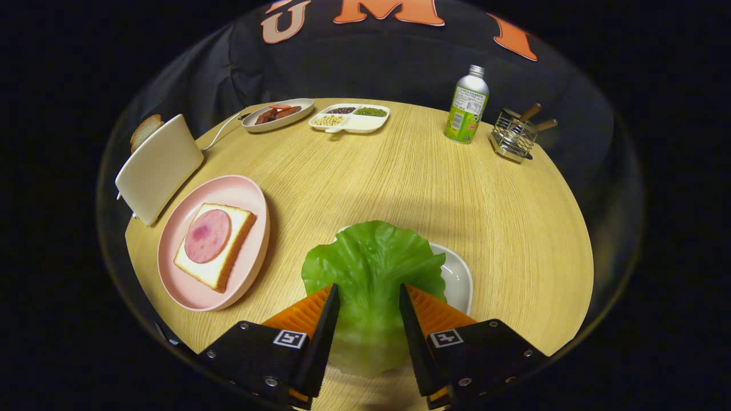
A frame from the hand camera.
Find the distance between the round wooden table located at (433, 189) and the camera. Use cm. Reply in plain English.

Measured from the camera, the round wooden table located at (433, 189) is 24.5 centimetres away.

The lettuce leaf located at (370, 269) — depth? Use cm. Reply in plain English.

The z-distance from the camera to the lettuce leaf located at (370, 269) is 14.4 centimetres.

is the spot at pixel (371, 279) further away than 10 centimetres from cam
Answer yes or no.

Yes

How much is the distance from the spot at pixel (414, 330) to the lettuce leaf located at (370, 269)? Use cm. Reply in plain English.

The real-world distance between the spot at pixel (414, 330) and the lettuce leaf located at (370, 269) is approximately 7.2 centimetres.

